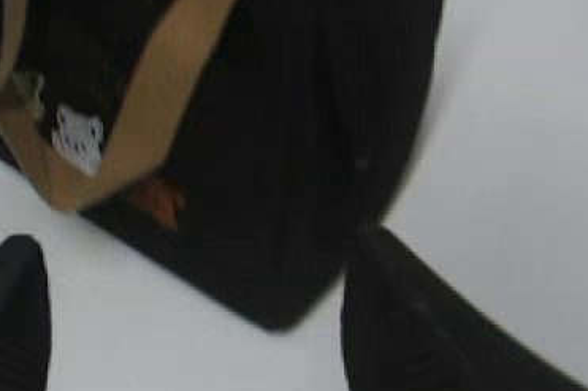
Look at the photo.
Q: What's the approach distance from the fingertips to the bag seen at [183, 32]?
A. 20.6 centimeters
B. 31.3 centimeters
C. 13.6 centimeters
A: A
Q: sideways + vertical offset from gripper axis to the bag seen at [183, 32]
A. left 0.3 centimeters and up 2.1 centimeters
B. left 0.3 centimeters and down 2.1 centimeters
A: B
